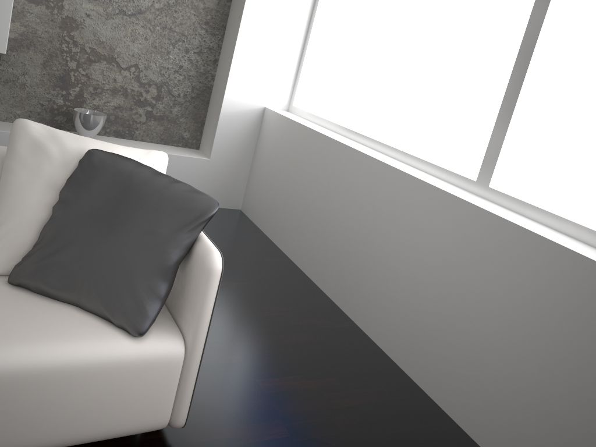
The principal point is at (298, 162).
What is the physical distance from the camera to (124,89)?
3.80 m

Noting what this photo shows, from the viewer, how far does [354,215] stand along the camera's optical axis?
9.49 feet

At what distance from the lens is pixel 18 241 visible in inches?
65.5

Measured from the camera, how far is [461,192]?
7.89 ft

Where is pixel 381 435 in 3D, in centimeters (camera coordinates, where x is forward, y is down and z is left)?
(193, 103, -31)

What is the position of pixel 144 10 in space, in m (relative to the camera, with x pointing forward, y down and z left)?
(3.71, -1.10, 1.11)

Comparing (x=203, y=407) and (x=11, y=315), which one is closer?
(x=11, y=315)

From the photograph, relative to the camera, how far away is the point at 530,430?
1.84 metres

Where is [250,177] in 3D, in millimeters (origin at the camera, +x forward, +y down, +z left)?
(4125, 127, 382)

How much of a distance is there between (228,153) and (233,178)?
0.22 metres

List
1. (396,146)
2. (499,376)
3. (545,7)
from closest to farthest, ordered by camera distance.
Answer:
(499,376), (545,7), (396,146)

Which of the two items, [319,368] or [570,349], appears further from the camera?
[319,368]

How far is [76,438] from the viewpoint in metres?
1.43

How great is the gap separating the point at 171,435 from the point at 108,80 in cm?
272

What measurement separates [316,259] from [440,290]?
1024 mm

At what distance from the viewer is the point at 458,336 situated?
2168 millimetres

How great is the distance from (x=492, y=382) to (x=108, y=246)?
153 cm

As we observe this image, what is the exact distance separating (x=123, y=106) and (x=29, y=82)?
0.64 m

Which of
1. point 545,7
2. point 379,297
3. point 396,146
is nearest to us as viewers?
point 545,7

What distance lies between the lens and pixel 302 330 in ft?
8.34

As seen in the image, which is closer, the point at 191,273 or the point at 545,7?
the point at 191,273

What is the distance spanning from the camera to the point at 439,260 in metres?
2.31

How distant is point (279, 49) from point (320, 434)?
2834mm
